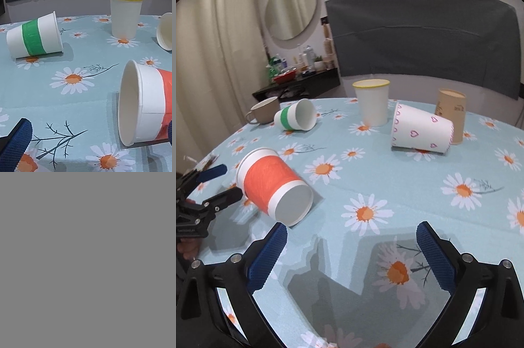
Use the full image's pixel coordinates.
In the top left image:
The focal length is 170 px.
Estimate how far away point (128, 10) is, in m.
0.309
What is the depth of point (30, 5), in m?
0.902
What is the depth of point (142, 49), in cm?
31.3
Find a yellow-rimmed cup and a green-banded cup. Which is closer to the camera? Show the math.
Yellow-rimmed cup: pixel (125, 16), depth: about 31.8 cm
Green-banded cup: pixel (35, 39), depth: about 25.0 cm
Depths: 25.0 < 31.8
Answer: green-banded cup
